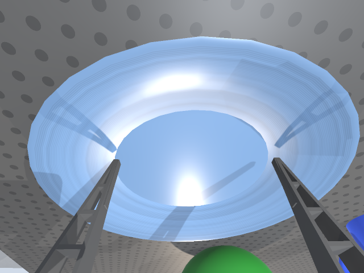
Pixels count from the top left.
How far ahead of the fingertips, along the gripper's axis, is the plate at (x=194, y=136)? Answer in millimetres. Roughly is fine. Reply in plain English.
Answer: 6 mm ahead.
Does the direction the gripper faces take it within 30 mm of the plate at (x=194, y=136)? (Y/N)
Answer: Y.
